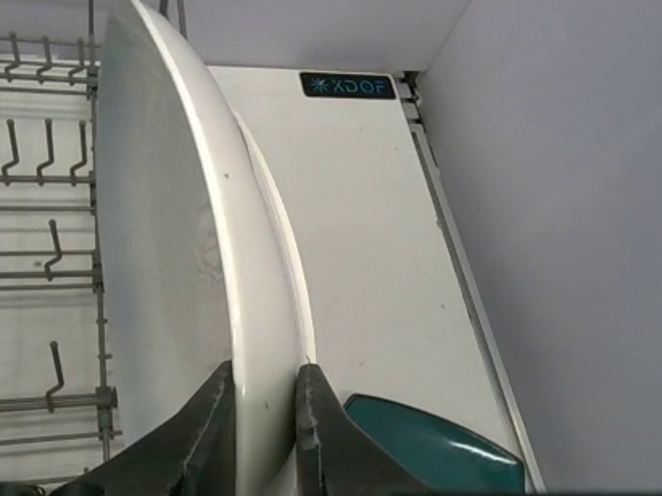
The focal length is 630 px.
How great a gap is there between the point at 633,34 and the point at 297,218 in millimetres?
314

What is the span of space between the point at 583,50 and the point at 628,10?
48 millimetres

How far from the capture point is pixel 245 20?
0.637 metres

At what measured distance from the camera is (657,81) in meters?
0.492

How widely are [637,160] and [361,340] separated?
10.52 inches

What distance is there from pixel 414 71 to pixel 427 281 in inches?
10.97

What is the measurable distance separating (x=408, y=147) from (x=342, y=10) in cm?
15.6

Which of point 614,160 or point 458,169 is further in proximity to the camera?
point 458,169

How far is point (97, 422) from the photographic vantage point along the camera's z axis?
455 mm

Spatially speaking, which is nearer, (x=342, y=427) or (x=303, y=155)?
(x=342, y=427)

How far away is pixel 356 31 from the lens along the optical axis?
0.687 m

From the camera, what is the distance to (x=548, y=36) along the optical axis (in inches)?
23.20

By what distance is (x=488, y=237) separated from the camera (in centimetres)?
67.7

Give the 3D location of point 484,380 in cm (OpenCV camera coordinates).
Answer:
(14.4, 12.6, 59.6)

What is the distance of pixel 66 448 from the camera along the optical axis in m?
0.440

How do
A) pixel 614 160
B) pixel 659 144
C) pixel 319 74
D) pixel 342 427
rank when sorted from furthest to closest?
pixel 319 74
pixel 614 160
pixel 659 144
pixel 342 427

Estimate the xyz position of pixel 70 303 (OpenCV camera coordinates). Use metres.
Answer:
(-0.210, 0.045, 0.495)

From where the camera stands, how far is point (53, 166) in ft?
1.786

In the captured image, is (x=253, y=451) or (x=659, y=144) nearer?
(x=253, y=451)

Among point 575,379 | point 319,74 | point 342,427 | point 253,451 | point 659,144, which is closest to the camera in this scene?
point 342,427

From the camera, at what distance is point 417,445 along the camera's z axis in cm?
52.4

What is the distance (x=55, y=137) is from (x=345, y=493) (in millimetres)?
561

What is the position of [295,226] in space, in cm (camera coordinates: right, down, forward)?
(-3.5, -2.0, 61.0)
